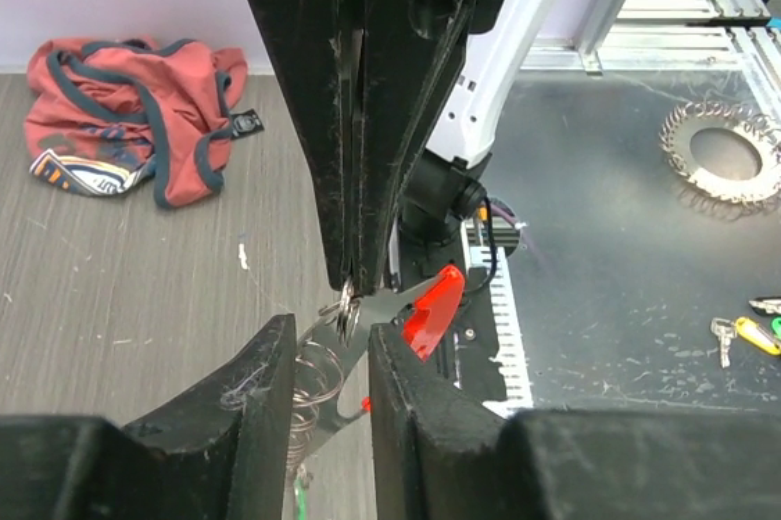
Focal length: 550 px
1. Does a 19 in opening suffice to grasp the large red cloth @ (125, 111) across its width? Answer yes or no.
Yes.
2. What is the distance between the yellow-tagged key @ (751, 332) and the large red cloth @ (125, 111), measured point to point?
Close to 28.5 in.
